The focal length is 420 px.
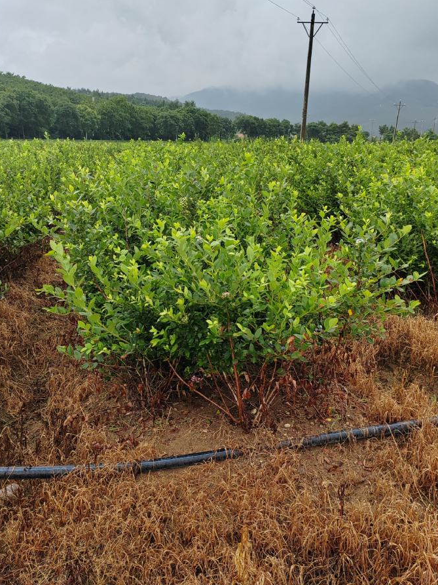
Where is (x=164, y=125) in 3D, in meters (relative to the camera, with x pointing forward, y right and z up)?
(63.39, -8.28, 25.10)

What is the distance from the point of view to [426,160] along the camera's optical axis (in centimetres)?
646

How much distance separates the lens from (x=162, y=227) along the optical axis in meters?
2.61

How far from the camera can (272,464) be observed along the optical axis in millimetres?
2176

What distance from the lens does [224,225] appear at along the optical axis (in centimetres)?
257

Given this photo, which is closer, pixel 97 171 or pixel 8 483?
pixel 8 483

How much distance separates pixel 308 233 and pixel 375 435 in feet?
4.33

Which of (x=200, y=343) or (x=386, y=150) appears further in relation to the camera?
(x=386, y=150)

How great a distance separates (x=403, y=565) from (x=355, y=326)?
1.22 metres

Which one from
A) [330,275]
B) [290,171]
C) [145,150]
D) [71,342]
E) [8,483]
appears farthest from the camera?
[145,150]

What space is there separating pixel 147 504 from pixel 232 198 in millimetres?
2498

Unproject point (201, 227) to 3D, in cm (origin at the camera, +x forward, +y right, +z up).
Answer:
(275, -12, 42)

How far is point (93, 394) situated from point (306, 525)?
5.56ft

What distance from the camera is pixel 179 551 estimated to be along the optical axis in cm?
176

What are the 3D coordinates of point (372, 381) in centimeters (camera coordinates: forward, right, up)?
(289, 104, -61)

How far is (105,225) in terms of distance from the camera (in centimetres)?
349

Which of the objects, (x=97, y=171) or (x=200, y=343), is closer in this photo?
(x=200, y=343)

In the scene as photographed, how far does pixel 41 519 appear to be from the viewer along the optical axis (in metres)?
1.95

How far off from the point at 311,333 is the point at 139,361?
44.4 inches

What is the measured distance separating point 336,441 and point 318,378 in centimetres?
49

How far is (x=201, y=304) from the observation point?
2.32m

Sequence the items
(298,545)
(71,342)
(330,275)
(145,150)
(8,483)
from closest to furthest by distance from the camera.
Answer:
(298,545) → (8,483) → (330,275) → (71,342) → (145,150)

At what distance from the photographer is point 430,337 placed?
3.29m
